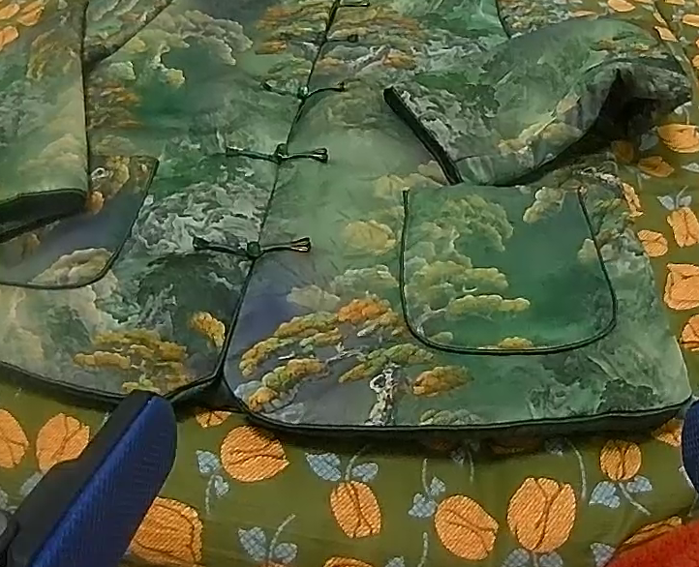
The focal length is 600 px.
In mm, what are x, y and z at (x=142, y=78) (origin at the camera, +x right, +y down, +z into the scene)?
(-206, -193, 537)

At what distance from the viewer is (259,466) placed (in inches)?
12.70

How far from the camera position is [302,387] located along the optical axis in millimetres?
336

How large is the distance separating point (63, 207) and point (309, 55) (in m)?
0.29

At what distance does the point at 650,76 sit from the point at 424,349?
0.28 meters

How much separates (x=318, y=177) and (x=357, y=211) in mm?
45

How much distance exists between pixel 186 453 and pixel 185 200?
0.638 ft

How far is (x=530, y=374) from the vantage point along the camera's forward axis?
33.6 cm

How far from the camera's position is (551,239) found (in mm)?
403

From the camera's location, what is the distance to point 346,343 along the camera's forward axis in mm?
360

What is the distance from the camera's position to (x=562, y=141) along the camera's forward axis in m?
0.43

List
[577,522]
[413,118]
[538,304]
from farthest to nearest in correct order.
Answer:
[413,118]
[538,304]
[577,522]

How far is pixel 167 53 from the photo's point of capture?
55.8 centimetres

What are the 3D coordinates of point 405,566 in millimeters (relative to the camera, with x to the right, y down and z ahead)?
(26, 155, 300)

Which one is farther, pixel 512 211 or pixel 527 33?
pixel 527 33

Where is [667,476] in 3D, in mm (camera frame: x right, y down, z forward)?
(185, 120, 308)

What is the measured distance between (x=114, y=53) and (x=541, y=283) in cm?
47.6

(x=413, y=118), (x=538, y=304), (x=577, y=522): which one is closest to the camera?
(x=577, y=522)

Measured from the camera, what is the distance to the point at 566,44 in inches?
19.71

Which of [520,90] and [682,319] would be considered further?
[520,90]

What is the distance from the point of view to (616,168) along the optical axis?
44.6 cm

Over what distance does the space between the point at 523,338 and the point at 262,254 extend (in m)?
0.18

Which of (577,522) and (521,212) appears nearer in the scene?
(577,522)
